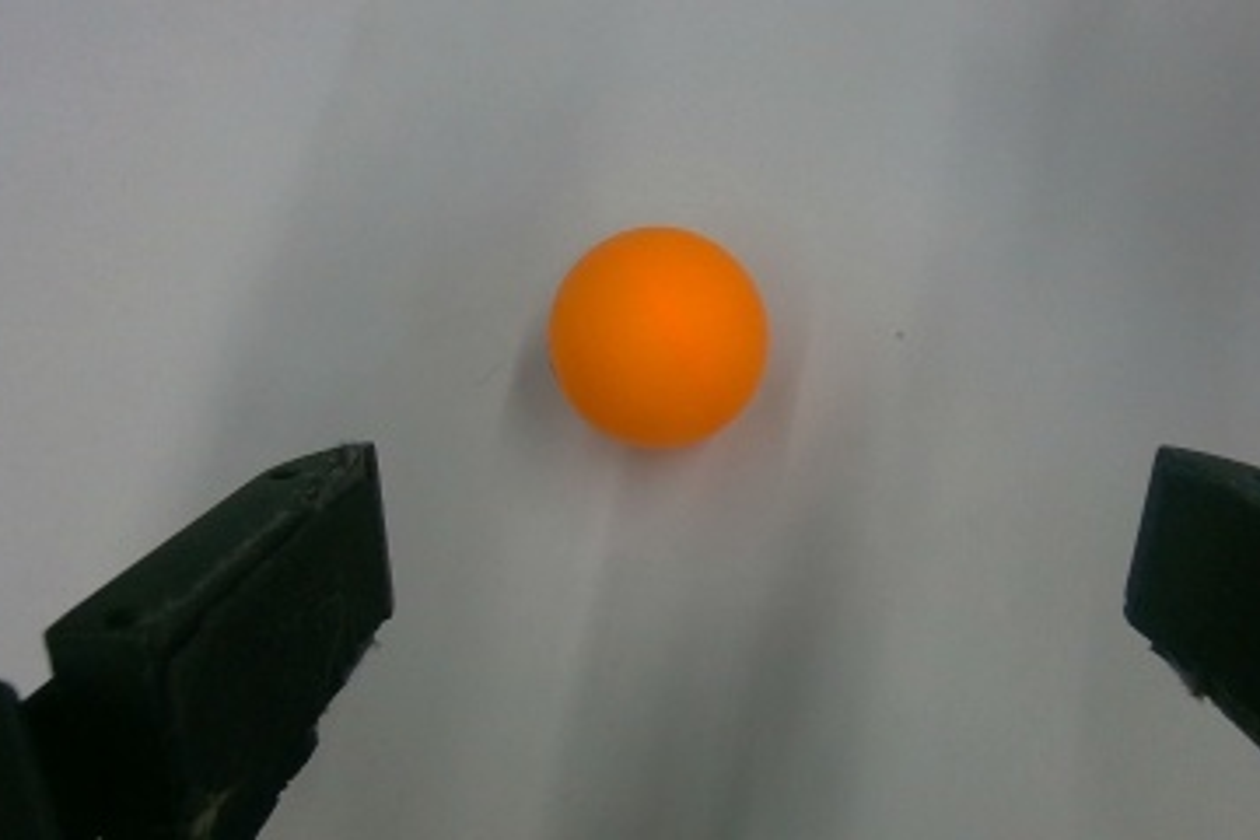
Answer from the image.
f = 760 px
i need the depth for the orange ball located at 656,316
(Unit: cm) Just the number.
12.6
How wide is the orange ball located at 656,316, so I know how far to open the claw? (Unit: cm) Just the number.
3.8
